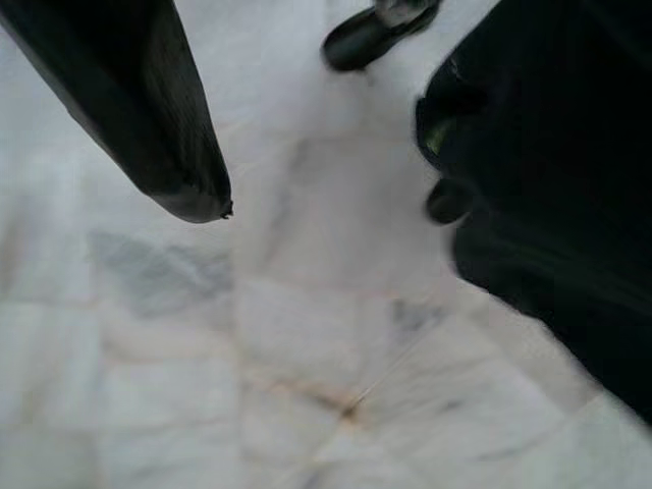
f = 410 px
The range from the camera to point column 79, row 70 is 0.068 m.
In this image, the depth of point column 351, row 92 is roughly 0.640 m.
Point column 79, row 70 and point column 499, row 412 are 0.961 m apart.
